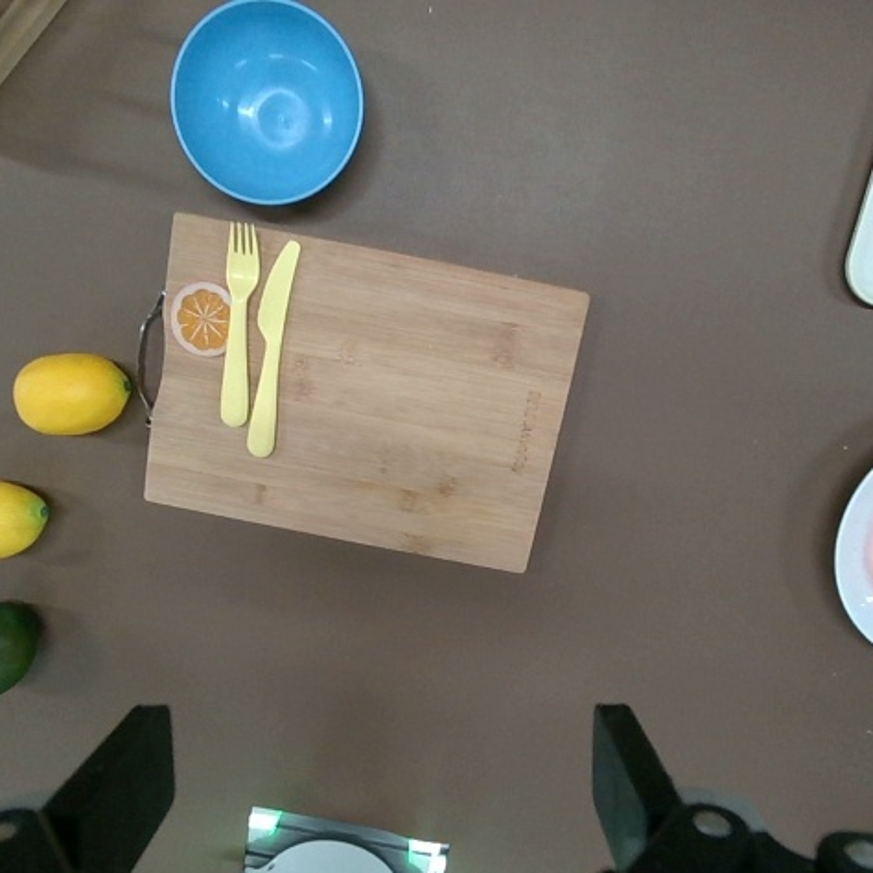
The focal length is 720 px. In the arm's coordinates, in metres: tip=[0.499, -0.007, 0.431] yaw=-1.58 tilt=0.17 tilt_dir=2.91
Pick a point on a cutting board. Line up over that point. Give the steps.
Cutting board: at (426, 369)
Where the gripper would land: (436, 393)
Error right in the picture ~ -0.008 m
Error up in the picture ~ 0.020 m
Picture right, in the arm's axes = (cos(yaw), sin(yaw)) = (cos(-1.58), sin(-1.58)) = (-0.009, -1.000)
Picture up, in the arm's axes = (-sin(yaw), cos(yaw)) = (1.000, -0.009)
Move = error right * picture right + error up * picture up = -0.008 * (-0.009, -1.000) + 0.020 * (1.000, -0.009) = (0.020, 0.008) m
Goal = tip + move = (0.499, -0.007) + (0.020, 0.008) = (0.519, 0.001) m
Length of the move = sqrt(0.020**2 + 0.008**2) = 0.022 m
Lined up before the move (within 0.02 m)? 0.022 >= 0.02, so no
